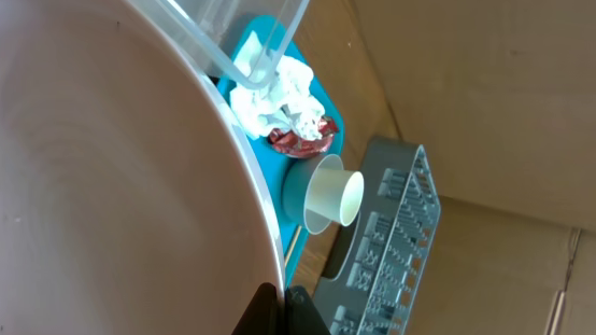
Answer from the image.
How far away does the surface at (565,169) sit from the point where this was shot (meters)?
The depth is 0.779 m.
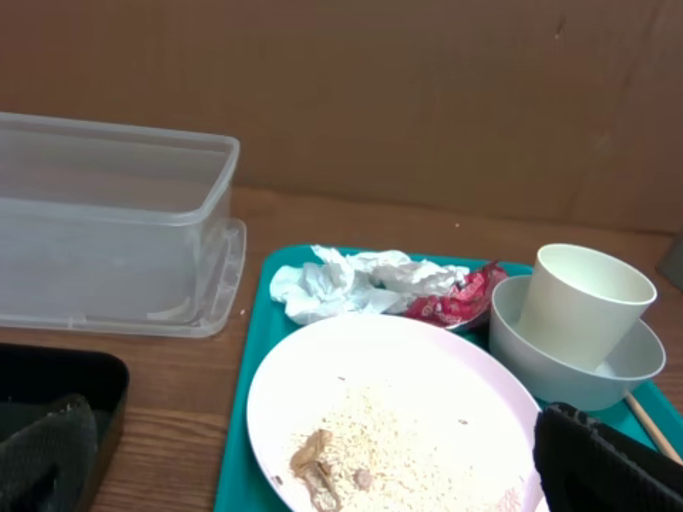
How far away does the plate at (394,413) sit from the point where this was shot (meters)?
The depth is 0.304 m.
